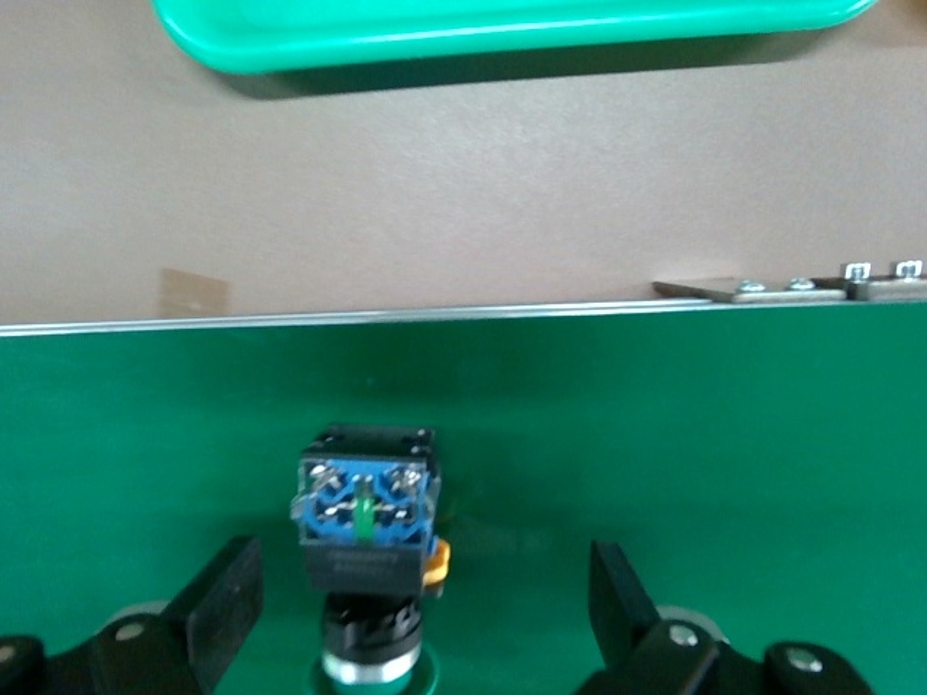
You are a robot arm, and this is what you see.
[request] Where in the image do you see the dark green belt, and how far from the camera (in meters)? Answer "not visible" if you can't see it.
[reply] (x=695, y=464), 0.165 m
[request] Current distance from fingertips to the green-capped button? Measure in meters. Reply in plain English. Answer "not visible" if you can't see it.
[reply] I estimate 0.033 m.
